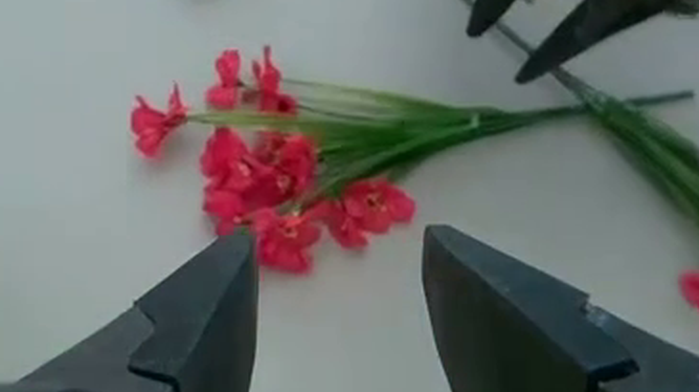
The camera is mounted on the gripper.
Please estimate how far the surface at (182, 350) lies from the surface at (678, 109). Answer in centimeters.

41.7 cm

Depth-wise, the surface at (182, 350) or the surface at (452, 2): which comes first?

the surface at (182, 350)

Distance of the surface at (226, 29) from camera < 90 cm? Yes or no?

yes

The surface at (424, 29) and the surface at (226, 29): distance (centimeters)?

12.7 cm

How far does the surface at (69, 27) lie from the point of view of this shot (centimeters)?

35.4 cm

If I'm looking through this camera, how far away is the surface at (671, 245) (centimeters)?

36.5 cm

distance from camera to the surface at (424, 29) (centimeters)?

40.1 cm

